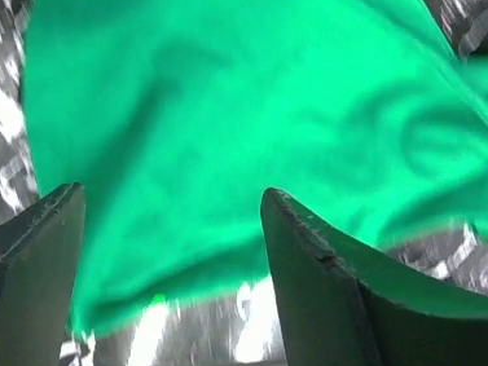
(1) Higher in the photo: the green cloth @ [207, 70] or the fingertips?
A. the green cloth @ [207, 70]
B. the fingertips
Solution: A
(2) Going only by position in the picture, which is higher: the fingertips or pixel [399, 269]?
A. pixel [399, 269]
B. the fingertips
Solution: B
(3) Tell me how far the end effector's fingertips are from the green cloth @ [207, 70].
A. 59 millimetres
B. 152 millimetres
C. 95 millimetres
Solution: C
